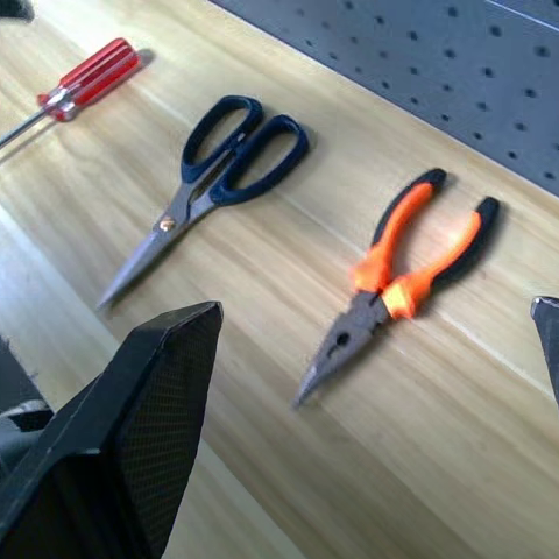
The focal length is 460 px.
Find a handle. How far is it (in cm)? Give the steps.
Location: (232, 104)
Opposite edges: (182, 176), (250, 98)
Span in the image = sqrt((250 - 182)^2 + (176 - 98)^2) = 103 px
Actual span ≈ 7.4 cm
Distance = focal length * actual span / span in the image = 460 * 7.4 / 103 = 33.0 cm
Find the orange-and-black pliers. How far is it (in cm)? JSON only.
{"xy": [381, 299], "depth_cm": 25.0}
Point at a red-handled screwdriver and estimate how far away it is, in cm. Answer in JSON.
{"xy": [89, 80], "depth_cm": 36.5}
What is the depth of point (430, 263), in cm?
25.7
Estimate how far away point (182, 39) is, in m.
0.369
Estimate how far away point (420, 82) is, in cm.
27.2
